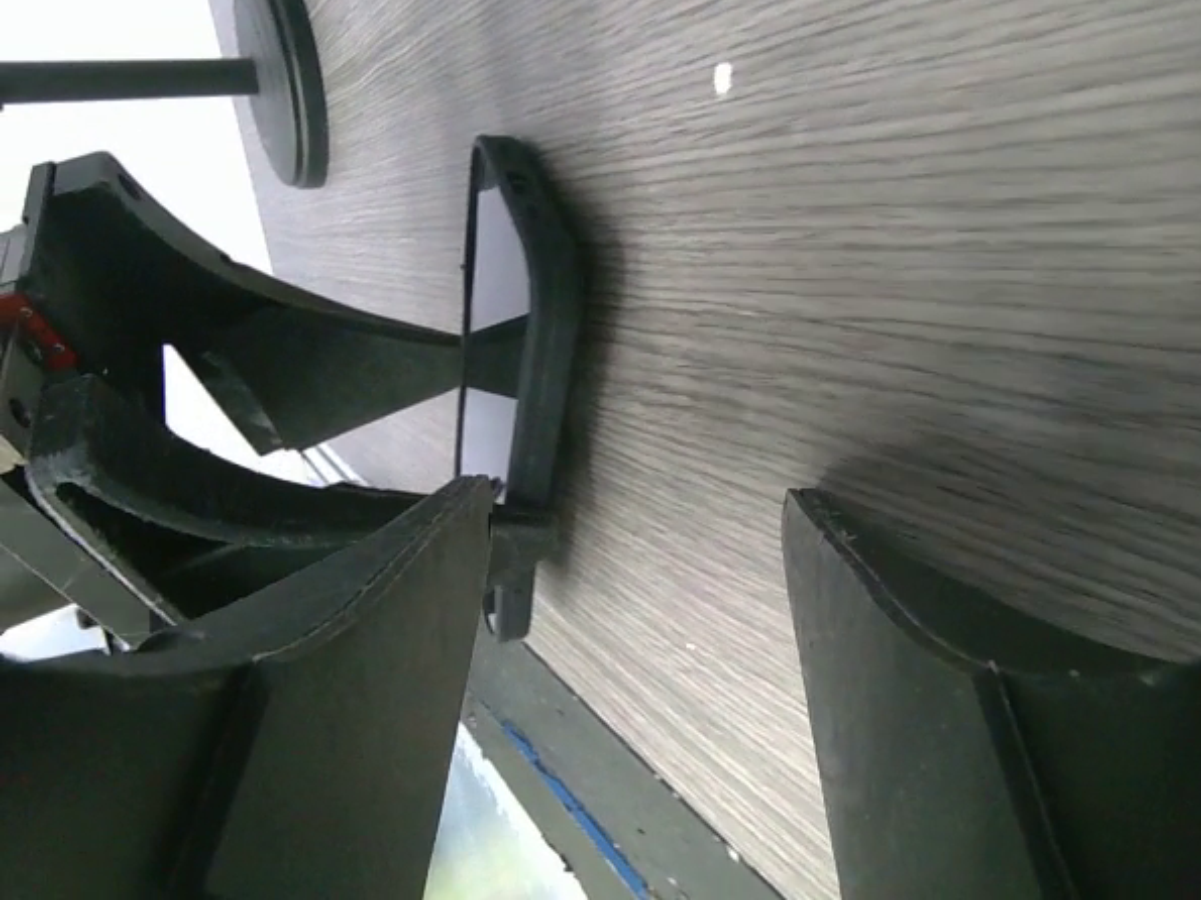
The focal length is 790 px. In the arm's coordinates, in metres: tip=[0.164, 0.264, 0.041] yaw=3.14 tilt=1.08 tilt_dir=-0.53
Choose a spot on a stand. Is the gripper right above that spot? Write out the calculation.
Stand: pixel (275, 71)
Spot straight below the gripper: (751, 473)
Error right in the picture ≈ -0.325 m
Error up in the picture ≈ 0.073 m
Picture right, in the arm's axes = (cos(yaw), sin(yaw)) = (cos(3.14), sin(3.14)) = (-1.000, 0.002)
Picture up, in the arm's axes = (-sin(yaw), cos(yaw)) = (-0.002, -1.000)
Move = error right · picture right + error up · picture up = -0.325 · (-1.000, 0.002) + 0.073 · (-0.002, -1.000) = (0.325, -0.074) m
Target = tip + move = (0.164, 0.264) + (0.325, -0.074) = (0.489, 0.190) m
Length of the move = √(0.325² + (-0.074)²) = 0.333 m
Lined up (within 0.02 m)? 0.333 ≥ 0.02, so no
